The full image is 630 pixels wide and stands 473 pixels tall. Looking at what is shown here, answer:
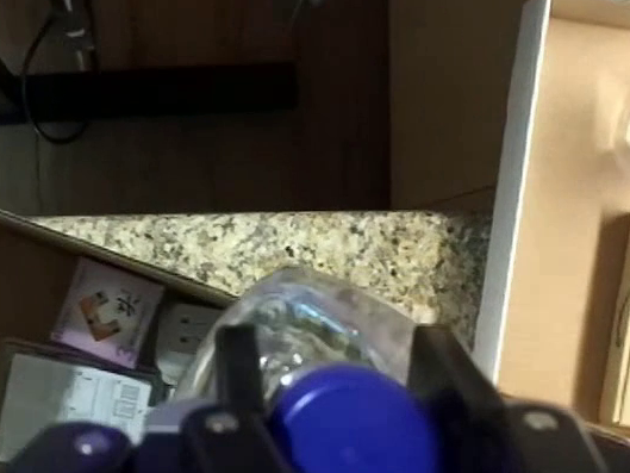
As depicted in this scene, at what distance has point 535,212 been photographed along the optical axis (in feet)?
2.315

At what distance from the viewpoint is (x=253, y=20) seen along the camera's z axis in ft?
5.102

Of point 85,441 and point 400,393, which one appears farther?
point 400,393

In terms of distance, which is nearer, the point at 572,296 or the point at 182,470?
the point at 182,470

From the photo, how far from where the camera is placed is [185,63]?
1530mm

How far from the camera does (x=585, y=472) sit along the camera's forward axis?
4.55 inches

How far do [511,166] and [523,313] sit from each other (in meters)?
0.113

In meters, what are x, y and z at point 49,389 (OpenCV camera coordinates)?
(-0.193, 0.111, 0.611)

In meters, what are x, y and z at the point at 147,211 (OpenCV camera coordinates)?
(-0.294, -0.044, 1.507)

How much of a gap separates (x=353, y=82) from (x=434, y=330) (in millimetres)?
1437

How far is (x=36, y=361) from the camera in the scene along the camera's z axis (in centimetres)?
61.1

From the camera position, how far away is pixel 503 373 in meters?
0.692

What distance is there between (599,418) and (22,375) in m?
0.441

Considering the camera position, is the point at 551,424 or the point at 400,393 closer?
the point at 551,424

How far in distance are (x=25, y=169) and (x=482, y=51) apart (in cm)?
80.5

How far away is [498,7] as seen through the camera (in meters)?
1.018

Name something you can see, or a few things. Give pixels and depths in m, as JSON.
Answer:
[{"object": "shallow carton", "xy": [571, 173], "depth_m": 0.713}]

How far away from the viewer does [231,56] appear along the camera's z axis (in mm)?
1545
